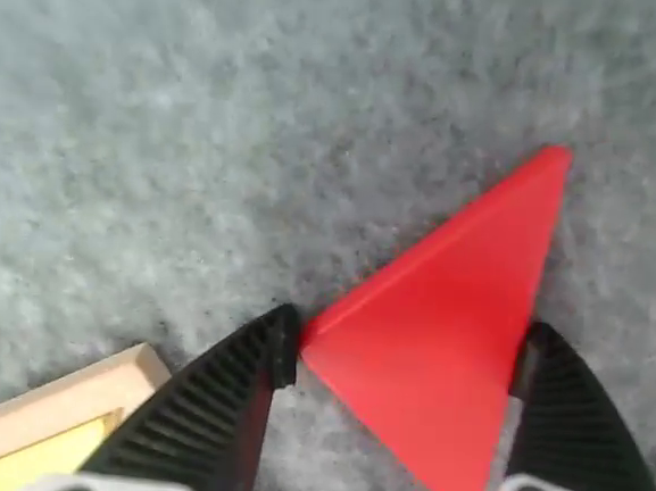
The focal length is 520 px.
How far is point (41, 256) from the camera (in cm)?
12.0
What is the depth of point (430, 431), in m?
0.120
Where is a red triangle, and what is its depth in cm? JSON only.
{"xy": [415, 350], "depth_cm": 11.1}
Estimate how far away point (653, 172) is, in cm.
10.2
